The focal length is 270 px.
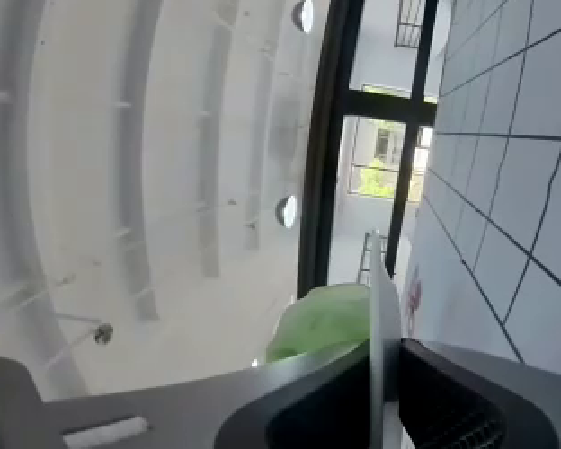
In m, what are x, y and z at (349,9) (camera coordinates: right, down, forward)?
(0.115, -0.482, 0.499)

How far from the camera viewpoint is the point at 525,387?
4.7 centimetres

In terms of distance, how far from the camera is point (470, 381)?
0.059m

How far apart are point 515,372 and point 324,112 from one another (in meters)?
0.613

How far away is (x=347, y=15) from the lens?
50.5cm

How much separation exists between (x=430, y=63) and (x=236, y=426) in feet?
2.195

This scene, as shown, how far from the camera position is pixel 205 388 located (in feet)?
0.250

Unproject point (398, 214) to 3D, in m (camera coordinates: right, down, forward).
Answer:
(0.281, -0.022, 0.619)

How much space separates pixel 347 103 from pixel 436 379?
60.0 centimetres

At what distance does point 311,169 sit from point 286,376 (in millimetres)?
594

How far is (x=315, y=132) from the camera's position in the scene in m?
0.612

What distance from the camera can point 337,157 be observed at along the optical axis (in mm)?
616

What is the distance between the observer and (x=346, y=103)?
1.863 ft

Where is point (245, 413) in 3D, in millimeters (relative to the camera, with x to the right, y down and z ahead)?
(-12, 47, 65)

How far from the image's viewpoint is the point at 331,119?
0.591 metres

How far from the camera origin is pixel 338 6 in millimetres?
505

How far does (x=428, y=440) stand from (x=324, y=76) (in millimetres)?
640
